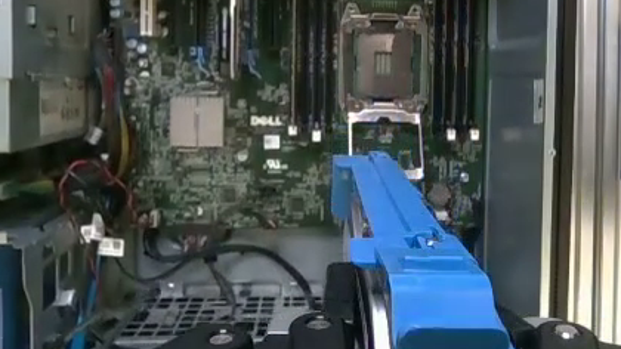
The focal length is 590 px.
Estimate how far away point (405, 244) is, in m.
0.148
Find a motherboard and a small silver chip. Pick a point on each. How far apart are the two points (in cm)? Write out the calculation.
Motherboard: at (302, 28), depth ≈ 49.8 cm
Small silver chip: at (197, 117), depth ≈ 49.2 cm
Offset in the image plane ≈ 11.5 cm
Depth offset = 49.8 - 49.2 = 0.6 cm
Total distance = sqrt(offset in the image plane^2 + depth offset^2) = sqrt(11.5^2 + 0.6^2) = 11.5 cm
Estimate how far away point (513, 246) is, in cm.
43.8
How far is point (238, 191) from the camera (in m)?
0.504
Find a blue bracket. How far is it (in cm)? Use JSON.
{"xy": [444, 317], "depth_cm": 10.8}
